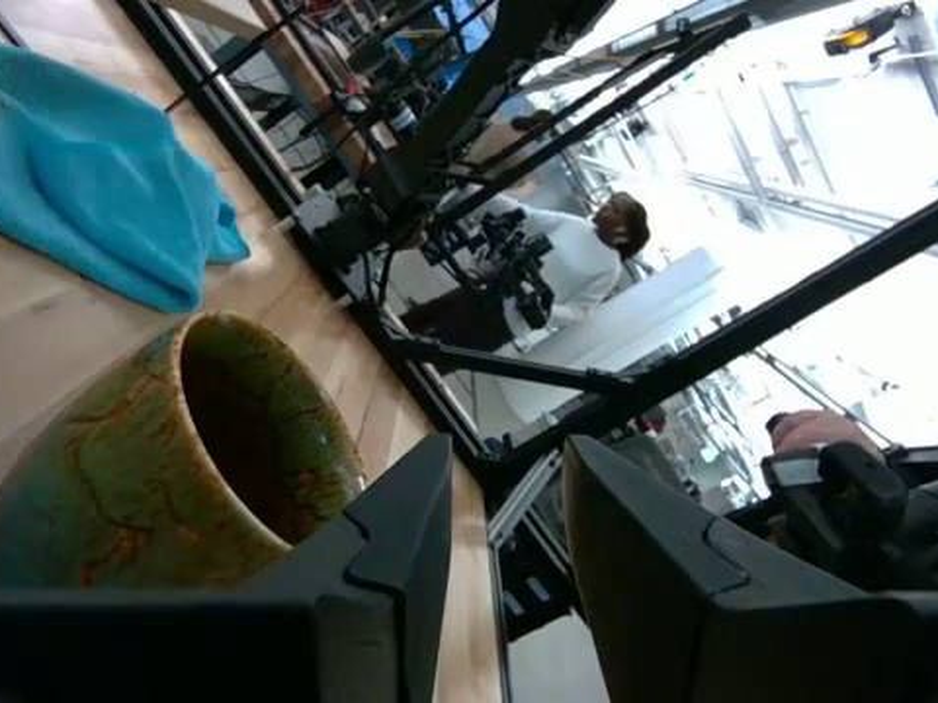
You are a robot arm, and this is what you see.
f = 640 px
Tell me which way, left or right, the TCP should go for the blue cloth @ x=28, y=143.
left
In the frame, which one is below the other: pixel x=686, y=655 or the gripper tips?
pixel x=686, y=655
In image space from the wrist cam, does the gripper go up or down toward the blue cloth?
up
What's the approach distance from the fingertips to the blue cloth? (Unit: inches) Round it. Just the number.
11
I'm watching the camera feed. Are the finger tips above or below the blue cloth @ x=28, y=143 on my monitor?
below
